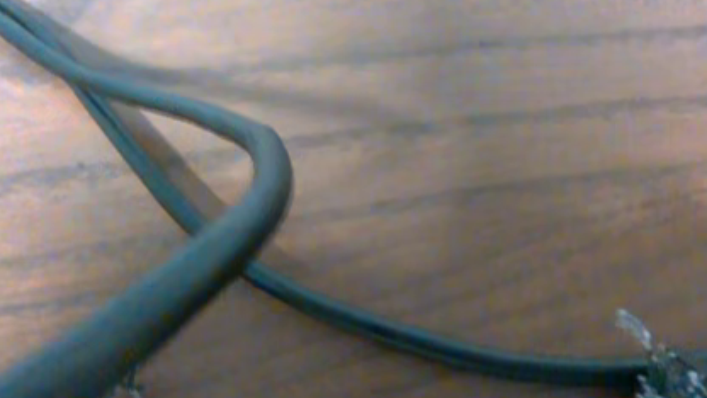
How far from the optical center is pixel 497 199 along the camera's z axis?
4.18 inches

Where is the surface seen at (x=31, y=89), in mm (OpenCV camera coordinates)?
(-71, -24, 123)

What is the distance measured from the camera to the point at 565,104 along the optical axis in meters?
0.113

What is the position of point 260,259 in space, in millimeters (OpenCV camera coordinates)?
(-18, 12, 105)

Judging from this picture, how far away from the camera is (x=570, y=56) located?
117 millimetres

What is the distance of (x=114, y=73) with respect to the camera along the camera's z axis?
0.122 meters

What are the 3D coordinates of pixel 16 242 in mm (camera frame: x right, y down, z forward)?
(-67, 9, 110)

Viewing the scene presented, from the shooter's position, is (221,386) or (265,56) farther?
(265,56)

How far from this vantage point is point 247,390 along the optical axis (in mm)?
97

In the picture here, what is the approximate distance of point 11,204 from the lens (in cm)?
11.3

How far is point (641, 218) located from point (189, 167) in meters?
0.089

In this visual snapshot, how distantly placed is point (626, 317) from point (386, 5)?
3.22 inches

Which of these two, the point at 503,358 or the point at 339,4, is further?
the point at 339,4

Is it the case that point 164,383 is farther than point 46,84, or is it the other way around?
point 46,84

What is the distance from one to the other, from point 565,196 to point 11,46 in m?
0.126

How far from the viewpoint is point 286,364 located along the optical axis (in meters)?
0.098

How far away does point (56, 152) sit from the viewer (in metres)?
0.116

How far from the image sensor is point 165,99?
11.5cm

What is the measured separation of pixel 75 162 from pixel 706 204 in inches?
4.96

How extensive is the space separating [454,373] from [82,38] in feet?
0.356

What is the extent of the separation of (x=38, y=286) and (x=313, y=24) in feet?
0.256
